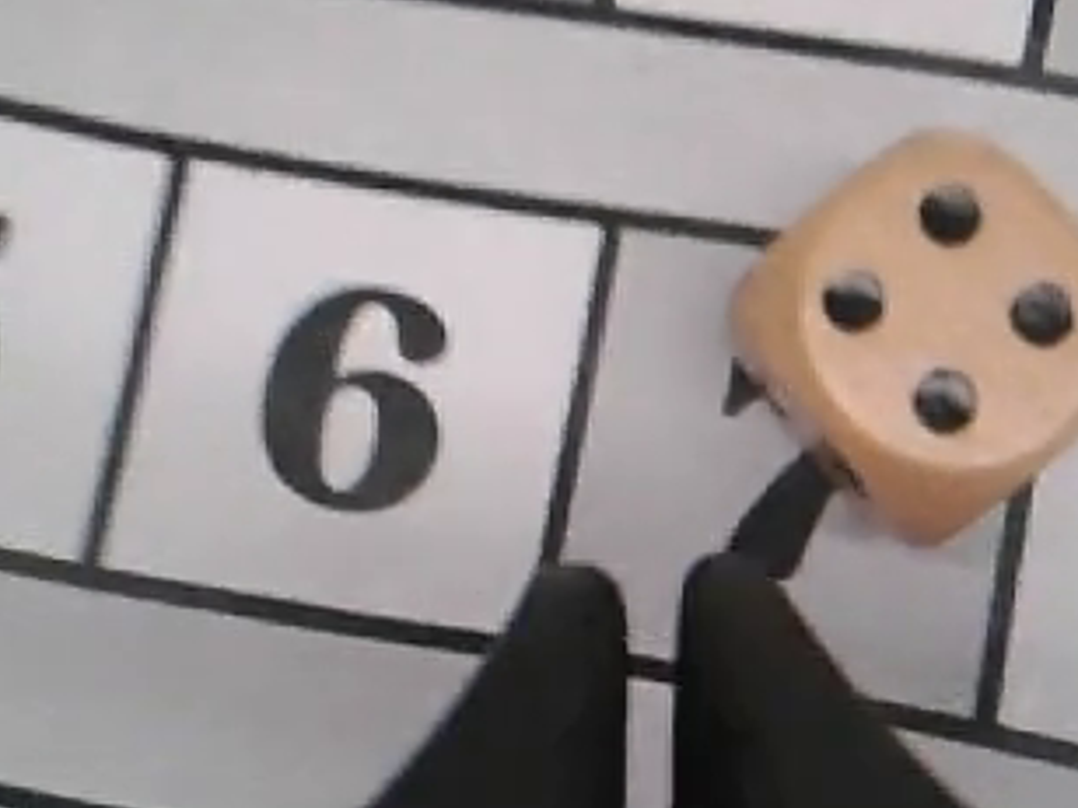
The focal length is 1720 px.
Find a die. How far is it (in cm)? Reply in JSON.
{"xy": [936, 323], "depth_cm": 14.9}
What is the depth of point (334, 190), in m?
0.183
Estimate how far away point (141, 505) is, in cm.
18.0
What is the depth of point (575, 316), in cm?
18.0
